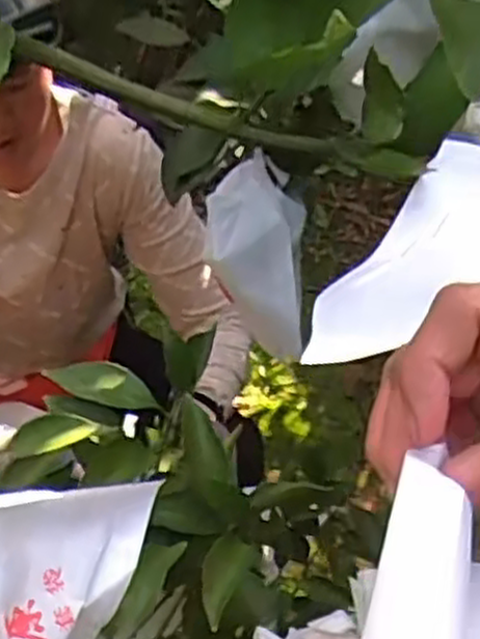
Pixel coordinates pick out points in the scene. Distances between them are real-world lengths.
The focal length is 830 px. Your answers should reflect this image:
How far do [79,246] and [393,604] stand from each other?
0.807 m

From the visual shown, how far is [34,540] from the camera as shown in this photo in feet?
0.814

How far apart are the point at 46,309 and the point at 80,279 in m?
0.055

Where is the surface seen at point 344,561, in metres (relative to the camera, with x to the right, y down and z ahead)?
(0.086, 0.200, 0.657)

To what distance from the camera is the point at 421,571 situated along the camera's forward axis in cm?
22.8

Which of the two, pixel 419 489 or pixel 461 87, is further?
pixel 461 87

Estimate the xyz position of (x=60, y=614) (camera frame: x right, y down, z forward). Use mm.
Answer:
(-57, 92, 247)

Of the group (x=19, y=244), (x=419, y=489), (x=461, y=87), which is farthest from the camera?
(x=19, y=244)

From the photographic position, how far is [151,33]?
0.526 meters

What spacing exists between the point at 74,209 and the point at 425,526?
81.2 cm

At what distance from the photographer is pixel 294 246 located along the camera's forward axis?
58.7 cm

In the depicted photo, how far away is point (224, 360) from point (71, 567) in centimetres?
74.7

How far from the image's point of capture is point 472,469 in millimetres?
237

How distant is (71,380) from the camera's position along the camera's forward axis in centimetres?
51.0

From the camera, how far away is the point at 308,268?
5.830 feet

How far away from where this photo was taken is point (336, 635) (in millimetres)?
453

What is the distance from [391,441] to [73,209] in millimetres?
789

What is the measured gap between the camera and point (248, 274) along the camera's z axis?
0.590 m

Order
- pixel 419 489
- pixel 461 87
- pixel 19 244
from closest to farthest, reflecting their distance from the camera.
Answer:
pixel 419 489
pixel 461 87
pixel 19 244

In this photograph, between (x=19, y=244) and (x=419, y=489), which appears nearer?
(x=419, y=489)

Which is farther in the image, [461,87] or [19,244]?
[19,244]

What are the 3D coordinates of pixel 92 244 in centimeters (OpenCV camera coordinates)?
(-17.3, -8.3, 100.4)

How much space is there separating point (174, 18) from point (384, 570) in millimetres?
372
